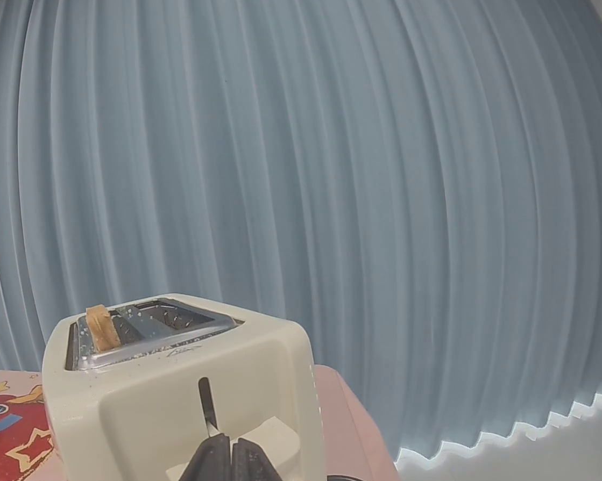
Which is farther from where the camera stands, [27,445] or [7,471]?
[27,445]

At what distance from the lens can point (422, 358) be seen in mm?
962

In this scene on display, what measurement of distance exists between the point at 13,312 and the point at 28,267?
29.0cm

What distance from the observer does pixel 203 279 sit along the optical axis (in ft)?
2.883

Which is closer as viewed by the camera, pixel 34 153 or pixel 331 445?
pixel 331 445

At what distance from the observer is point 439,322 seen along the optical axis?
966 millimetres

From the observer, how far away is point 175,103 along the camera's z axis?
90.4 cm

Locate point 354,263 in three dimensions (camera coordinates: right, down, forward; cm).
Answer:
(17.9, 7.1, 94.0)

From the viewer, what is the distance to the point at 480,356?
38.27 inches

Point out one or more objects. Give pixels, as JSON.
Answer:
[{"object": "bread", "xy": [97, 328]}, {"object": "lever", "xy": [274, 434]}]

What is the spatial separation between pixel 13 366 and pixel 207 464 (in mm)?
1659

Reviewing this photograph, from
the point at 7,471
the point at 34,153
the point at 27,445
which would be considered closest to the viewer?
the point at 7,471

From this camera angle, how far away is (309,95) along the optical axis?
36.56 inches

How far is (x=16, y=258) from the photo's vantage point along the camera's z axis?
2.600ft

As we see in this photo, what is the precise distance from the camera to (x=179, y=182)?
0.884m

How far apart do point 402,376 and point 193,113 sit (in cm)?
116.7

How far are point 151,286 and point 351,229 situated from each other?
0.712 metres

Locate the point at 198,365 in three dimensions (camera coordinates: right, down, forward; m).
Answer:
(-0.036, 0.044, 0.088)
